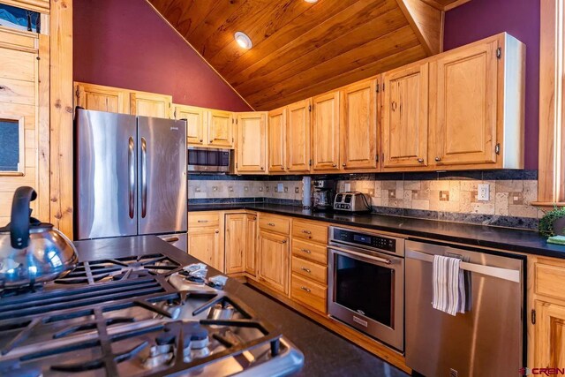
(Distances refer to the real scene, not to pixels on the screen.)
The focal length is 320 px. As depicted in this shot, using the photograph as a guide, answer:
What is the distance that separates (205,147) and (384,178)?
2190 mm

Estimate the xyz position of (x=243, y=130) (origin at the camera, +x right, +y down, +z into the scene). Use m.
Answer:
(-0.51, -0.75, 4.18)

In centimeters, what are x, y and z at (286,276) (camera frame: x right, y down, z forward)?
(4, 90, 331)

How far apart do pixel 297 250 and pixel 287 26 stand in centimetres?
216

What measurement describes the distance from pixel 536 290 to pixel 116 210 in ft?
9.57

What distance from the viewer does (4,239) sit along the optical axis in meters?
0.76

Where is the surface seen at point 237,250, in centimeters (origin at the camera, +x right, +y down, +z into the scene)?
(-55, 75, 394)

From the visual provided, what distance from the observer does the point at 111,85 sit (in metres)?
3.68

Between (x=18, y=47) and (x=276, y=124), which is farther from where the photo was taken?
(x=276, y=124)

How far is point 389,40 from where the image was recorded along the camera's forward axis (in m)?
2.67

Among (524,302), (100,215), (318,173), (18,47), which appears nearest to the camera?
(524,302)

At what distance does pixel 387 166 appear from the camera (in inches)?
103

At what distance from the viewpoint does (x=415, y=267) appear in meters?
2.06

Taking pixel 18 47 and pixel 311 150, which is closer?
pixel 18 47

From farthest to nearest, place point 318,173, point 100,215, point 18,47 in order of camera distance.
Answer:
1. point 318,173
2. point 100,215
3. point 18,47

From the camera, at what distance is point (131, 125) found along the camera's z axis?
285cm

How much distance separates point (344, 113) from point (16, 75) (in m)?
2.50

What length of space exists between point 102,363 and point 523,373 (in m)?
1.92

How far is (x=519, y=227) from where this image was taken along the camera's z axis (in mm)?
2121

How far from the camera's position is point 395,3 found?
7.88 ft

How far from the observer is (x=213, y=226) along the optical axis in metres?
3.77

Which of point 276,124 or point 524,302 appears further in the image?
point 276,124

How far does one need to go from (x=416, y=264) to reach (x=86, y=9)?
4119 mm
